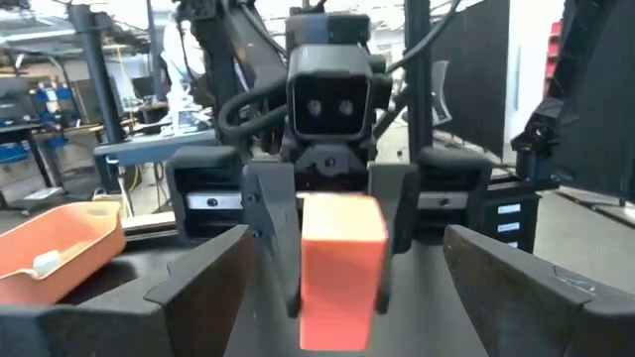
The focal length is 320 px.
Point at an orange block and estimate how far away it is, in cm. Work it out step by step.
Pixel: (344, 233)
Edges: (302, 271), (381, 273)
Apparent size = √((381 - 302)² + (273 - 271)²) = 79 px
Real size ≈ 2.8 cm
Distance = focal length × real size / apparent size = 320 × 2.8 / 79 = 11.3 cm
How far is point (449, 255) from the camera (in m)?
0.104
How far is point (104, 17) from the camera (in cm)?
89.5
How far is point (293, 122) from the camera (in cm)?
19.0
